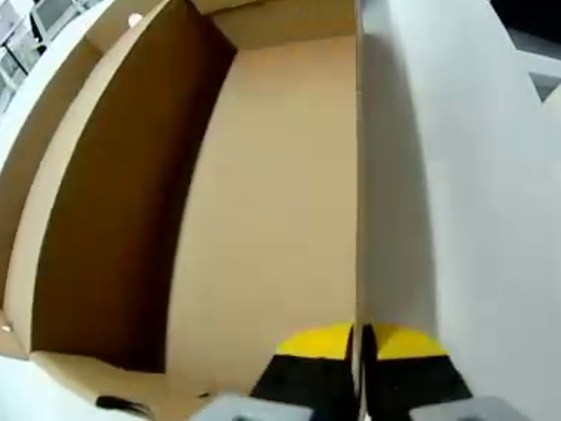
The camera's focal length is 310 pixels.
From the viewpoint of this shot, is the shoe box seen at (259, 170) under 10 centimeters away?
no
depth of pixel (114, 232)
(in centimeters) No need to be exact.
around 18 centimeters
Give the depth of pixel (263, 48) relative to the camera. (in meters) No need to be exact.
around 0.27 meters
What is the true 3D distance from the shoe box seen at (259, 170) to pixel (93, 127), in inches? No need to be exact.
around 5 inches
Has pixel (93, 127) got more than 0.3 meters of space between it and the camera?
no
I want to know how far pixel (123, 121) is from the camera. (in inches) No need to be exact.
around 7 inches
